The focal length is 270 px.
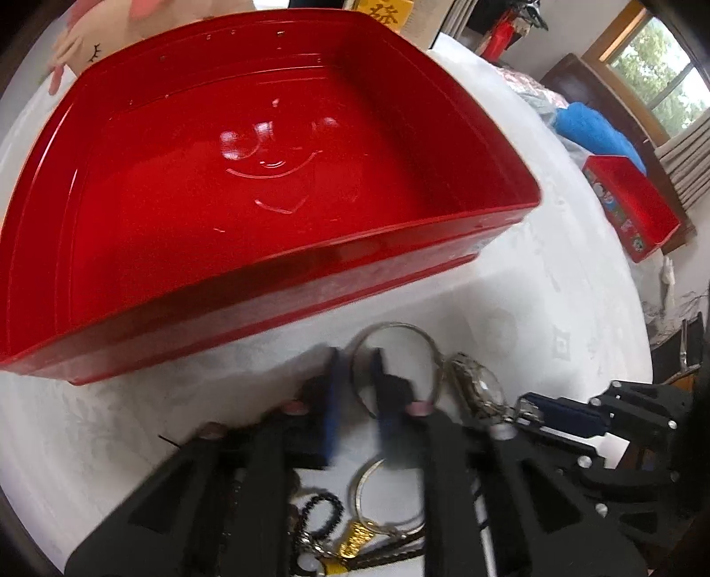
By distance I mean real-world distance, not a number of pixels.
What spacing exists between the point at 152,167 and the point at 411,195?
0.568ft

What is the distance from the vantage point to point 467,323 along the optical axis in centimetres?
14.3

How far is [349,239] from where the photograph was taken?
0.065 metres

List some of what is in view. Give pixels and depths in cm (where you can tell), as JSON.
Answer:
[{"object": "silver bangle", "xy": [425, 341]}, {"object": "empty red tray", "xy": [275, 187], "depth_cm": 14.2}, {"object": "small red box", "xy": [629, 213]}]

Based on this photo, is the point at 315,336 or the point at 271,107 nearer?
the point at 315,336

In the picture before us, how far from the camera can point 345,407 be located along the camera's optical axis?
4.56 inches

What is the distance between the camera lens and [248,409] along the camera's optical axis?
0.105 m

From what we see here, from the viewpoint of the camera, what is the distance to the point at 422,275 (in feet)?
0.440

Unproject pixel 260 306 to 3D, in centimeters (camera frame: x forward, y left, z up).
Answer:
(8.3, 3.0, -0.5)

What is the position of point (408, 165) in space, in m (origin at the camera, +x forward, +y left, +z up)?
(0.172, -0.036, 0.087)

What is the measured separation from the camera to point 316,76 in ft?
0.620

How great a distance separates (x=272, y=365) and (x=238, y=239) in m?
0.064

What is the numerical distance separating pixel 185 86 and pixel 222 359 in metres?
0.232

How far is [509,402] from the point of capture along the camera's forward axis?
13.4cm

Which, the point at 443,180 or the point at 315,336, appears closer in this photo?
the point at 315,336

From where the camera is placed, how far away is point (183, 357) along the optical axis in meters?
0.104

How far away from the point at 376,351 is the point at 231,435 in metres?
0.074

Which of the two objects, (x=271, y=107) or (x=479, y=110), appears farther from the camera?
(x=271, y=107)
